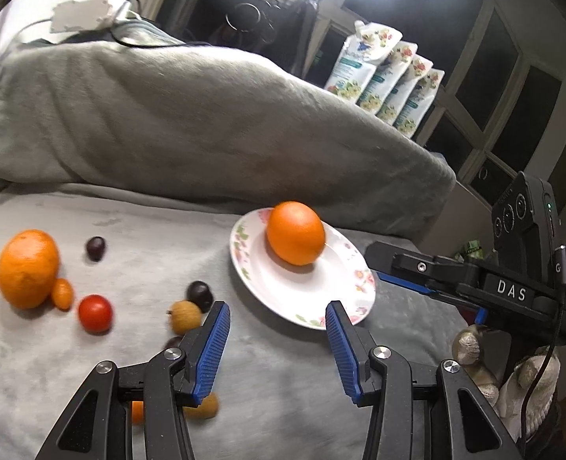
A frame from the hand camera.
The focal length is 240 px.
**quick q: the surface at (129, 388) farther from cam than the surface at (432, 168)? Reply YES or NO.**
NO.

**Work out whether the surface at (109, 115) or the surface at (221, 178) is the more distant one.**
surface at (221, 178)

**How far from the camera would you say the surface at (257, 179) is, in metres?**
0.300

**How far is it from the surface at (129, 388) over to the surface at (230, 358), in metres?**
0.133

**How do the surface at (230, 358) and the surface at (266, 421) compare, which is closer to the camera?**
surface at (266, 421)

**Measure the straight-line distance from the surface at (257, 179) to the surface at (221, 178). Report lengths in metres.**
0.045

